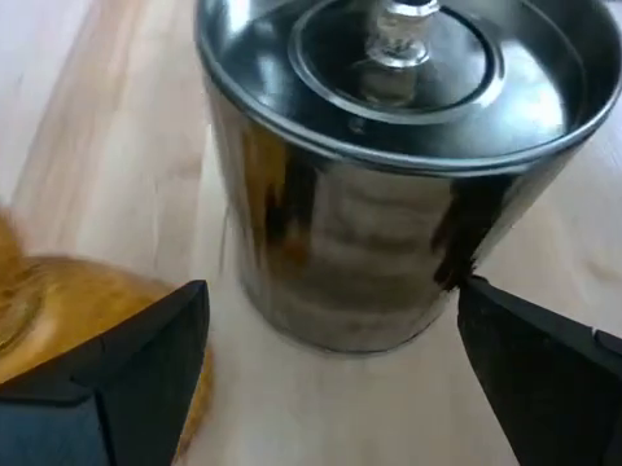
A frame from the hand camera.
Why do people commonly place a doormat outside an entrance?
A doormat allows people to wipe dirt and moisture from their shoes before entering.
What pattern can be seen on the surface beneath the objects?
The pale surface has a streaky pattern resembling wood grain.
So how far away from us is the surface at [437, 387] in this picture? Round it.
~13 centimetres
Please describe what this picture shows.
A shiny, silvery round container with a recessed top and a clear knob stands between two dark gripper fingers on a pale surface, with a blurry orange-brown object at the left.
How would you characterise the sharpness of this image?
Somewhat soft and blurry.
What is the depth value of the tin at pixel [407, 168]? Round it.
~6 centimetres
